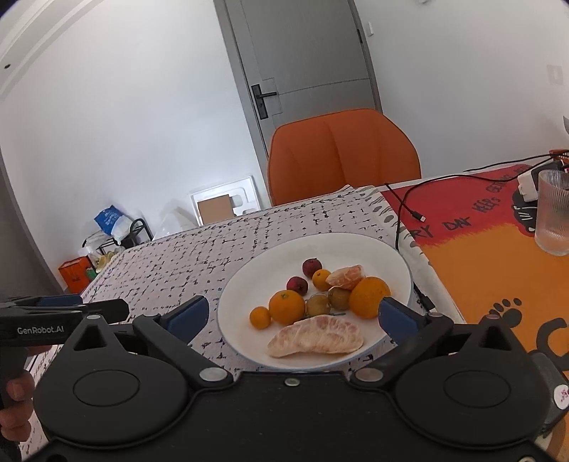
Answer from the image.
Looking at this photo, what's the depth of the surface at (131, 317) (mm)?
~344 mm.
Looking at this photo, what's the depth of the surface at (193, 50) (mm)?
~1342 mm.
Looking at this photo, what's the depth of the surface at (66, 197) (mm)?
~1707 mm.
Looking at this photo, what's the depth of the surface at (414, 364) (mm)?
~61 mm.
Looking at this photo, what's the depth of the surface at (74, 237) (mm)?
~1878 mm.
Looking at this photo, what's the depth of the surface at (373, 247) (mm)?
~307 mm.
